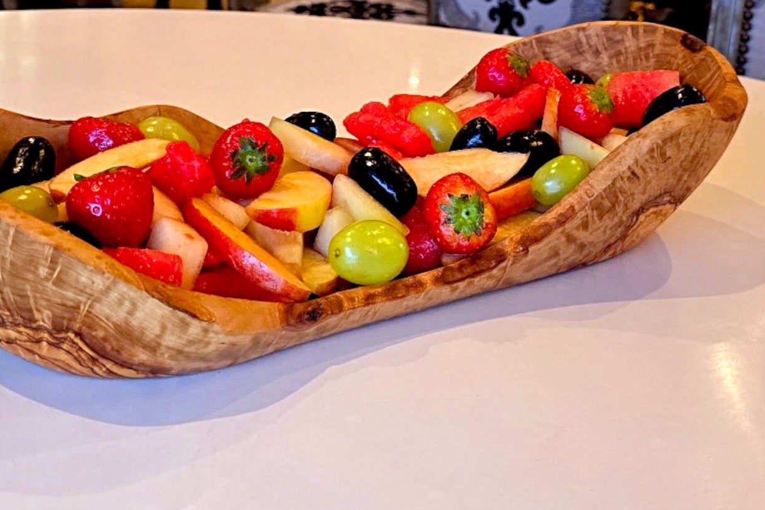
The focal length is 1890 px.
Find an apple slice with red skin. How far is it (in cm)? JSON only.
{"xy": [244, 253], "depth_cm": 64.6}
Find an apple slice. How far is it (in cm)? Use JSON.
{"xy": [466, 164], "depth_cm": 72.4}
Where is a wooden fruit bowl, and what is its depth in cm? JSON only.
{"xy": [210, 330], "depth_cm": 61.4}
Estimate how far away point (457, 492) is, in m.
0.581
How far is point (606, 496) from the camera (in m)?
0.582
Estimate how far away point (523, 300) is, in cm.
69.7
